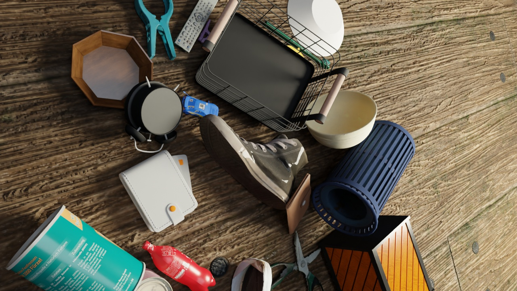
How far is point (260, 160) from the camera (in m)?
0.647
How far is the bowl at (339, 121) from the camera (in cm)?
79.8
